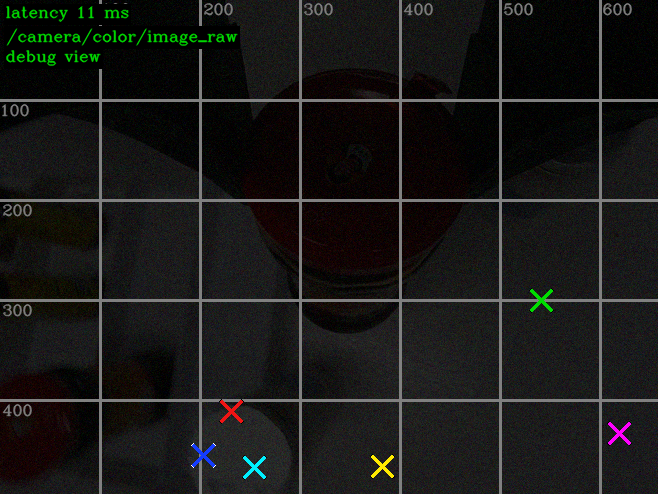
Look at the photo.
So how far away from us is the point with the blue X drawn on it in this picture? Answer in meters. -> 0.213
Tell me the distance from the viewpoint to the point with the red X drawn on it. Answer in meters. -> 0.215
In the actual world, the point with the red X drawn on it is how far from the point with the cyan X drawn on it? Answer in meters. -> 0.031
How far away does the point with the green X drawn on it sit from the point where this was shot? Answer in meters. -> 0.332
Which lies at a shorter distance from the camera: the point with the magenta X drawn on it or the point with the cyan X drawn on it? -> point with the cyan X drawn on it
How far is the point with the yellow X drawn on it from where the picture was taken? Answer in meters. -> 0.334
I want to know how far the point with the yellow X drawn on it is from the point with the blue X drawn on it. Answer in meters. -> 0.179
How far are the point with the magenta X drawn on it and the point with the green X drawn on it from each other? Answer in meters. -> 0.113
